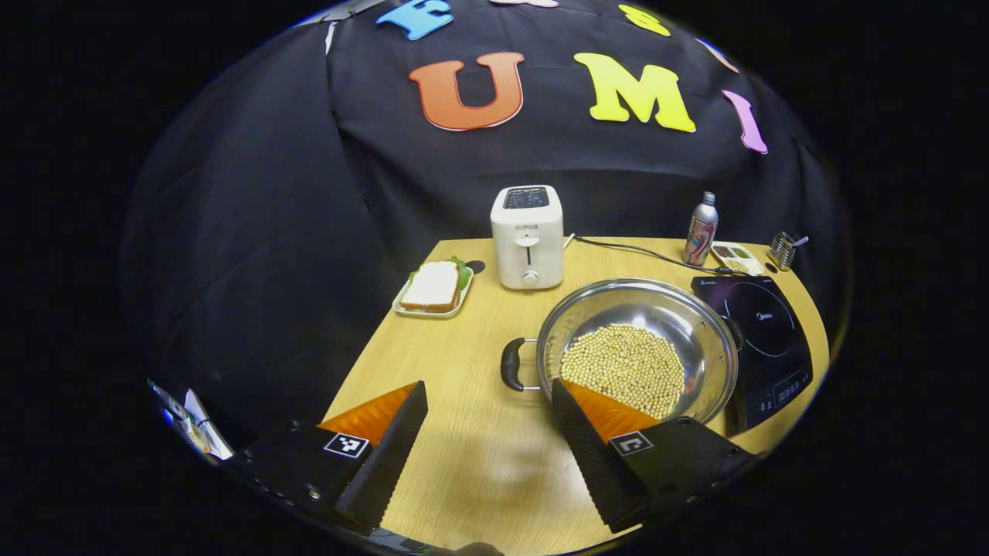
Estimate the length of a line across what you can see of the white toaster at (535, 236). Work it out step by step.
Actual size ≈ 11.5 cm
Edges: (493, 239), (563, 235)
Size in pixels = √((563 - 493)² + (239 - 235)²) = 70 px
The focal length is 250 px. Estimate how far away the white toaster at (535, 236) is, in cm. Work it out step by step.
Depth = focal length × actual size / size in pixels = 250 × 11.5 / 70 = 41.1 cm
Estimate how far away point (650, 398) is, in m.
0.230
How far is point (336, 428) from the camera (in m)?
0.075
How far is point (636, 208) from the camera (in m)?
0.610
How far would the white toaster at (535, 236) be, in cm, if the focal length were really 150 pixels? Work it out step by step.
Depth = focal length × actual size / size in pixels = 150 × 11.5 / 70 = 24.6 cm
